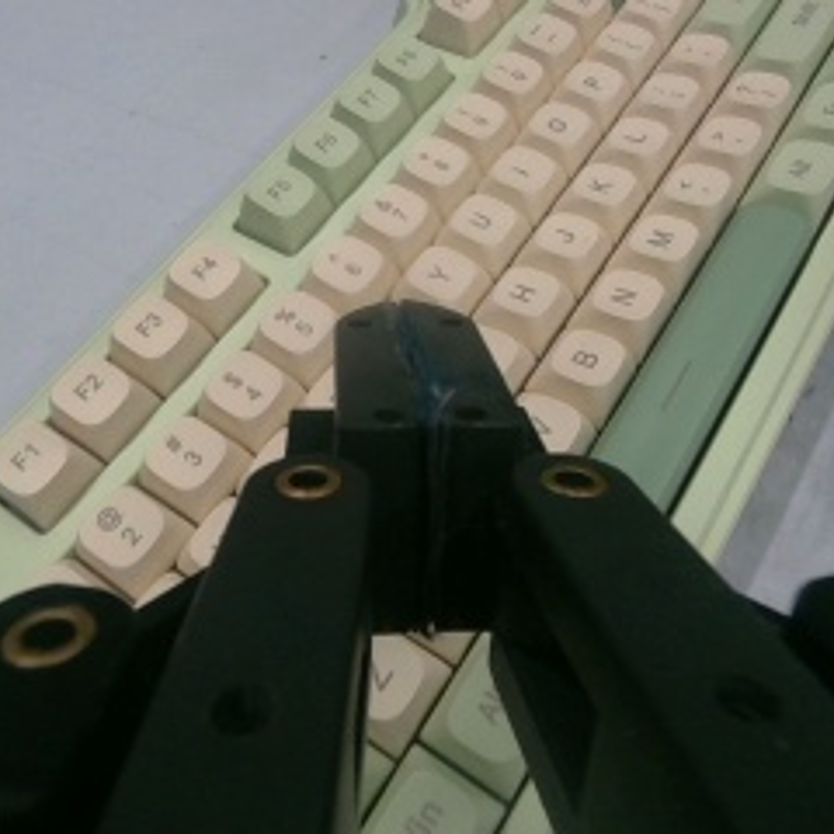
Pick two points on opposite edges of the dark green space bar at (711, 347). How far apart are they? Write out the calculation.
Actual size ≈ 1.7 cm
Edges: (669, 325), (745, 366)
Size in pixels = sqrt((745 - 669)^2 + (366 - 325)^2) = 86 px
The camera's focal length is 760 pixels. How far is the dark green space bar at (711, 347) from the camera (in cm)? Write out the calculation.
Distance from the camera = focal length * actual size / size in pixels = 760 * 1.7 / 86 = 15.0 cm
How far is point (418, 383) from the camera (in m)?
0.097
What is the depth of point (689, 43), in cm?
20.1
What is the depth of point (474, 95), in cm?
19.5
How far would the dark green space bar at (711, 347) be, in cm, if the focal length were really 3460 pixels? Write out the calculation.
Distance from the camera = focal length * actual size / size in pixels = 3460 * 1.7 / 86 = 68.4 cm
